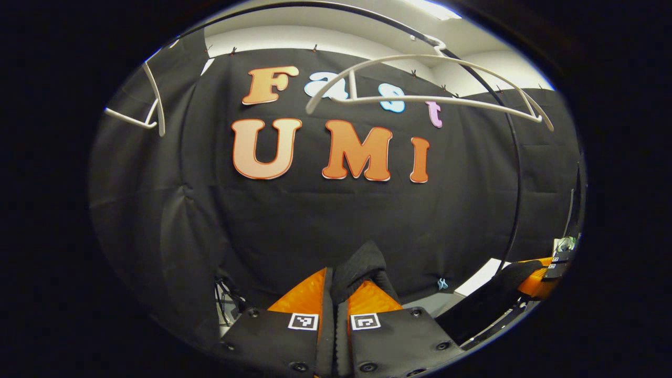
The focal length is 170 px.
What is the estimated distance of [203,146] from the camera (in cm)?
56.2

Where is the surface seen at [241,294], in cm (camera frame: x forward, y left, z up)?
(64.6, 50.8, -64.1)

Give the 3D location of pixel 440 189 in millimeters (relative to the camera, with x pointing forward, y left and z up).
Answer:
(812, -594, 8)

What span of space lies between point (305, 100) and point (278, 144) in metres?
0.295

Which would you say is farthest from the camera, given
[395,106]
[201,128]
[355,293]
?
[395,106]

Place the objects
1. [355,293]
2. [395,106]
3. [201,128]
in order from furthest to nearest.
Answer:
[395,106] > [201,128] > [355,293]

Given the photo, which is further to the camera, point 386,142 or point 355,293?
point 386,142

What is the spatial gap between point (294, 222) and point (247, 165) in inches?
12.99

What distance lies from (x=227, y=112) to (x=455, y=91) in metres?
1.708

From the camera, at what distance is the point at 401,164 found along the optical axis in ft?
2.501

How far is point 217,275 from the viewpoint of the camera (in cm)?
57.8

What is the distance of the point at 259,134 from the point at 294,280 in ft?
2.506

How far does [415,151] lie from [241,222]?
92.1 cm

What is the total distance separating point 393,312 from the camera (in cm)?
6.5

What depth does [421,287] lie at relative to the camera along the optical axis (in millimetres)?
858

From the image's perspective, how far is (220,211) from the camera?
2.012 ft

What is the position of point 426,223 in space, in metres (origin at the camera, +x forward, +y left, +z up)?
(0.789, -0.489, -0.196)

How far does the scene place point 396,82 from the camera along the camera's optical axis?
2.739ft

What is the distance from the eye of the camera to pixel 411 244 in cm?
77.2

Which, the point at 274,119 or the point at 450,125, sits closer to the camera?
the point at 274,119

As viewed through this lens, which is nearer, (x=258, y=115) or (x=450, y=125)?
(x=258, y=115)

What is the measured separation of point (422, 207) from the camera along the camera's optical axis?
0.778 m

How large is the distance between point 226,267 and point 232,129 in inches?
29.30
